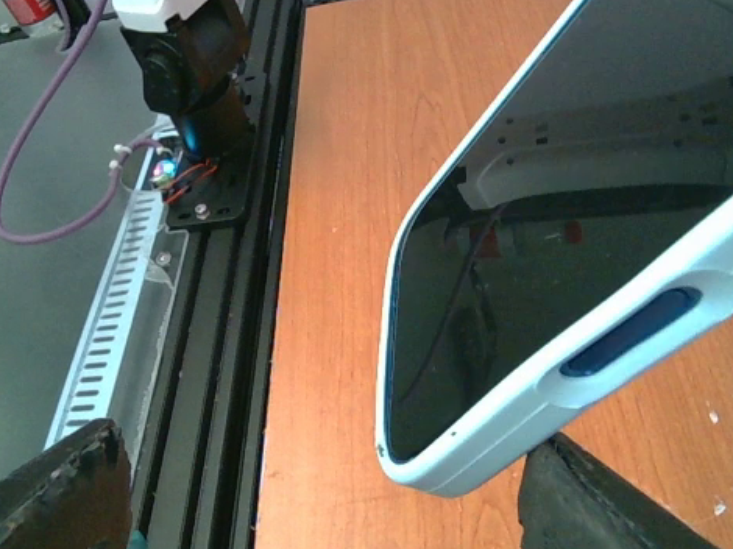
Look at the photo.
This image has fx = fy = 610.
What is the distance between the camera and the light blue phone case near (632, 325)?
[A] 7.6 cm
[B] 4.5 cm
A
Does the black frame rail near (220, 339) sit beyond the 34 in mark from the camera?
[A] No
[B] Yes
A
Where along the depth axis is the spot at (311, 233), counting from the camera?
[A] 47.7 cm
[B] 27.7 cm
A
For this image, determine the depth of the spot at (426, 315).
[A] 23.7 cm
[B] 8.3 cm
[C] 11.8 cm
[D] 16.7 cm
C
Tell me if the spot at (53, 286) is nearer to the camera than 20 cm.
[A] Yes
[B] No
B
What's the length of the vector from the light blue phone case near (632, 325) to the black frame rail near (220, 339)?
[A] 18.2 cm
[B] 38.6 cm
B
